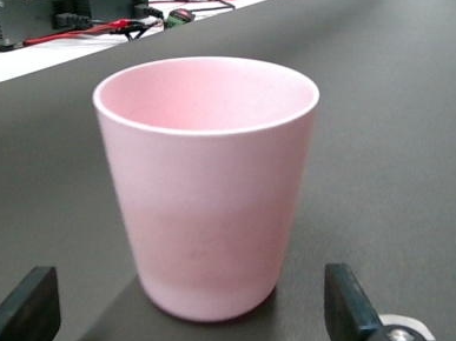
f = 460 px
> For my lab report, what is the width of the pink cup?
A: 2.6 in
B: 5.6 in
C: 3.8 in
A: 2.6 in
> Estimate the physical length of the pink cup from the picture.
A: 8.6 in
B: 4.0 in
B: 4.0 in
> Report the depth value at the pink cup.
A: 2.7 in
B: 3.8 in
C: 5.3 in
C: 5.3 in
